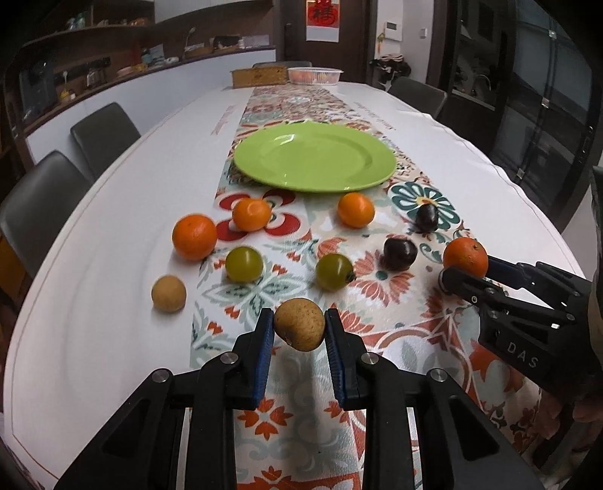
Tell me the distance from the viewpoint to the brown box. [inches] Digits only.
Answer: 32.1
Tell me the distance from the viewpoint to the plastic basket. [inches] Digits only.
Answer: 32.1
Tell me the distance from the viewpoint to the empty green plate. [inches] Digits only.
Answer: 11.8
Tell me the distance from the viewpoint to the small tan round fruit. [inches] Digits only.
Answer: 4.1
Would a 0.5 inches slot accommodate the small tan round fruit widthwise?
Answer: No
